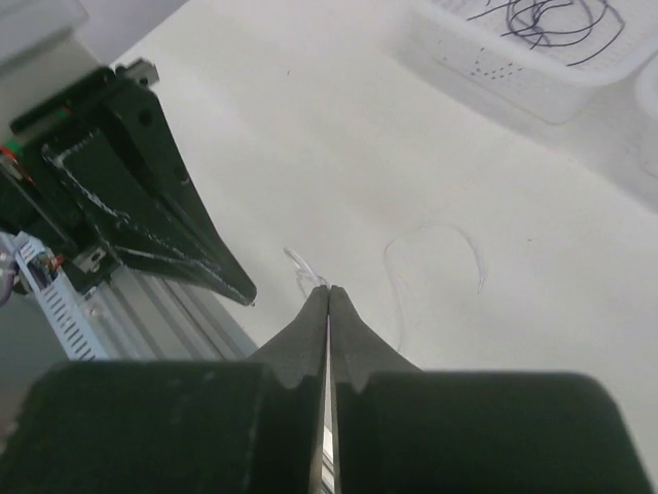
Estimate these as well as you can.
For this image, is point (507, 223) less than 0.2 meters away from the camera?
no

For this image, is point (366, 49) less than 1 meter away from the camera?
yes

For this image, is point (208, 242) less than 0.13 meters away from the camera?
no

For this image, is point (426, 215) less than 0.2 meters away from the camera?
no

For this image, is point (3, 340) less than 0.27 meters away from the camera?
no

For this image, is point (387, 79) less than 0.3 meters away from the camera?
no

